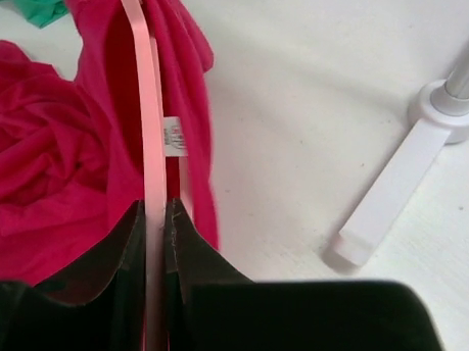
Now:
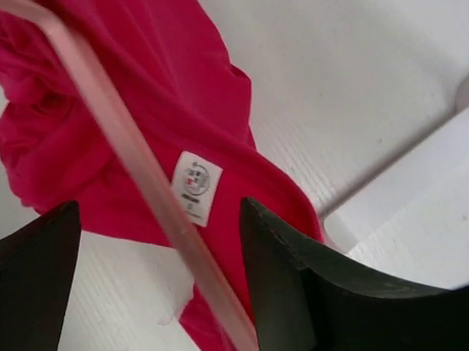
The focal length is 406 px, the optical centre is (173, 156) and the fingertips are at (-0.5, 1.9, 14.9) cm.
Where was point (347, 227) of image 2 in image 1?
[359, 235]
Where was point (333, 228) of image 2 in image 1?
[347, 240]
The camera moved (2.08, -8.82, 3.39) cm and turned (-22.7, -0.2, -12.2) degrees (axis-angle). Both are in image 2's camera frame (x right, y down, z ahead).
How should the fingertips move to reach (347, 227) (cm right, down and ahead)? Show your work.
In image 1: (359, 235)
Lens distortion: small
Without the rotation = (359, 235) rotated by (22.7, 0.2, 12.2) degrees = (354, 111)
Shift in y = 111 - 227 = -116 px
Pixels from centre = 111 - 156 = -45 px
Depth = (focal length * move down - pixels from centre * move ahead) / shift = (406 * (-8.82) - (-45) * 3.39) / (-116) = (-3580.92 - (-152.55)) / (-116) = -3428.37 / (-116) = 29.6 cm
Right of the camera = (x - centre x) * depth / focal length = (347 - 173) * 29.6 / 406 = 12.7 cm
Down from the camera = (y - centre y) * depth / focal length = (227 - 156) * 29.6 / 406 = 5.2 cm
From the fingertips = (right, down, depth) - fingertips = (12.7, 5.2, 29.6) - (-0.5, 1.9, 14.9) = (13.2, 3.3, 14.7) cm
If I closed now, would that point be between the fingertips? no
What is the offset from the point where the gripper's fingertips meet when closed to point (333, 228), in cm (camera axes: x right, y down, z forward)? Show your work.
In image 1: (347, 240)
Lens distortion: small
Without the rotation = (347, 240) rotated by (22.7, 0.2, 12.2) degrees = (341, 113)
Shift in y = 113 - 228 = -115 px
Pixels from centre = 113 - 156 = -43 px
Depth = (focal length * move down - pixels from centre * move ahead) / shift = (406 * (-8.82) - (-43) * 3.39) / (-115) = (-3580.92 - (-145.77)) / (-115) = -3435.15 / (-115) = 29.9 cm
Right of the camera = (x - centre x) * depth / focal length = (333 - 173) * 29.9 / 406 = 11.8 cm
Down from the camera = (y - centre y) * depth / focal length = (228 - 156) * 29.9 / 406 = 5.3 cm
From the fingertips = (right, down, depth) - fingertips = (11.8, 5.3, 29.9) - (-0.5, 1.9, 14.9) = (12.3, 3.4, 15.0) cm
If I closed now, would that point be between the fingertips? no
